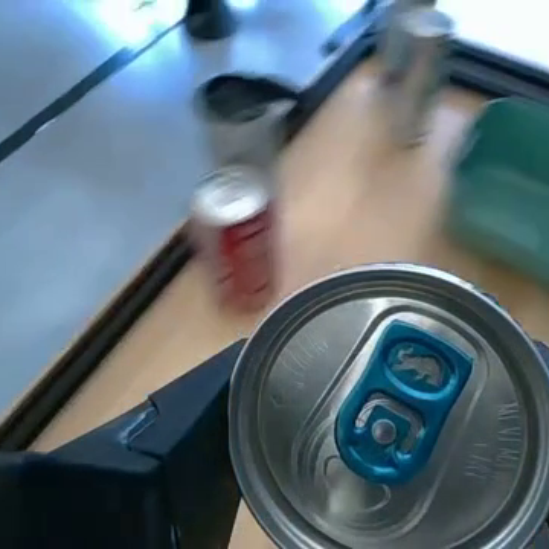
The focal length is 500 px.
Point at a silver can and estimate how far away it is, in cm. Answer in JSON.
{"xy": [426, 28], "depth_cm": 45.2}
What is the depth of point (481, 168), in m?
0.532
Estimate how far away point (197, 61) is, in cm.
198.3
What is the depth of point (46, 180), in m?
1.619
